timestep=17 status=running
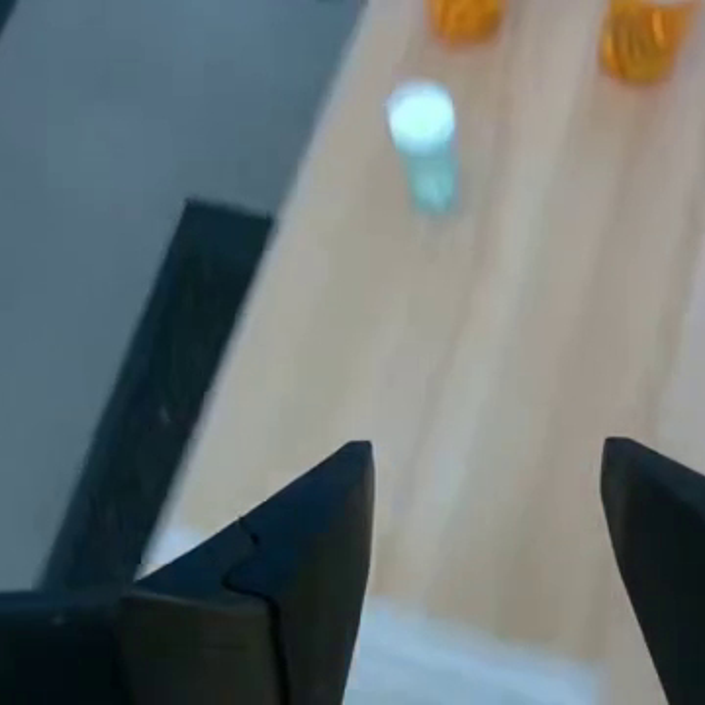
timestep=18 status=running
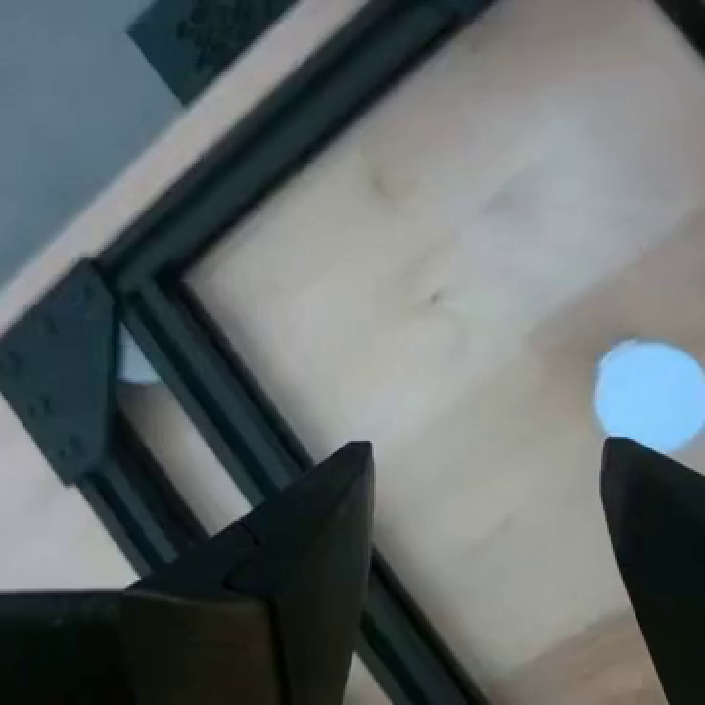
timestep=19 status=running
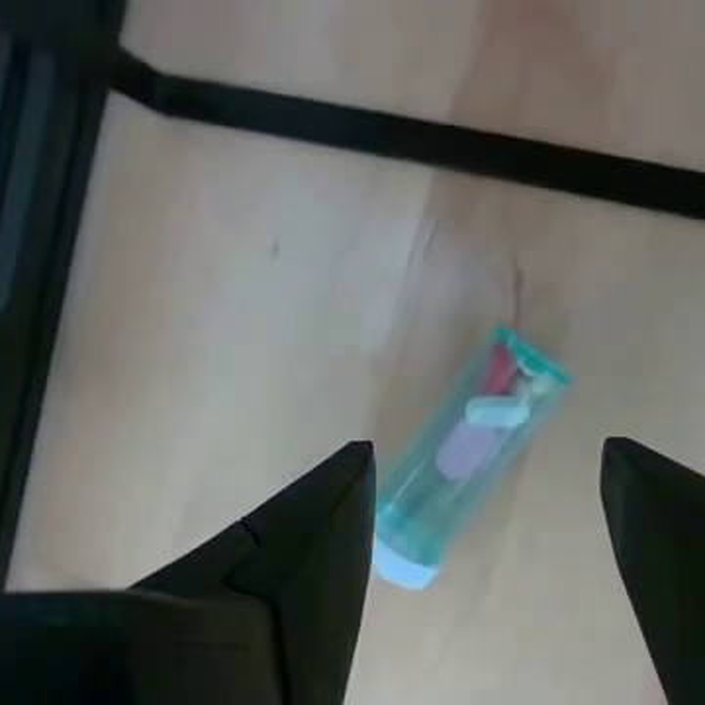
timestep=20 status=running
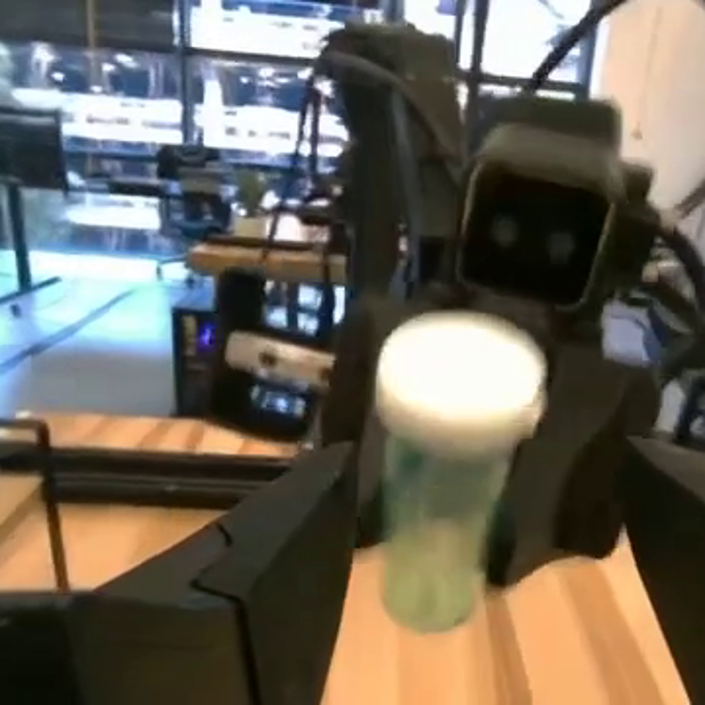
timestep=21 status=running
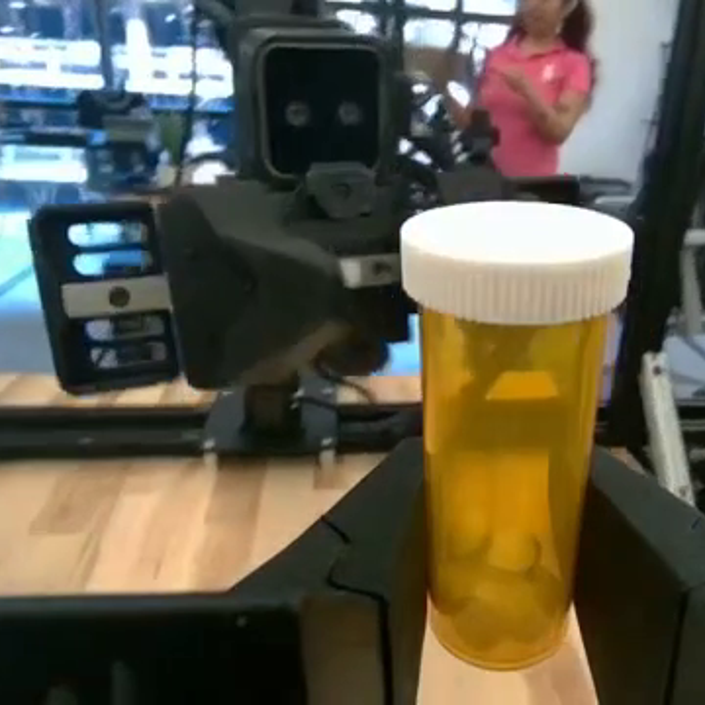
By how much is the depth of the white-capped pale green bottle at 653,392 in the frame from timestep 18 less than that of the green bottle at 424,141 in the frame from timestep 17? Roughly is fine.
11 centimeters

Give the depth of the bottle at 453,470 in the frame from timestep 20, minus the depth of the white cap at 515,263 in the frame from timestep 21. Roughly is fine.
4 centimeters

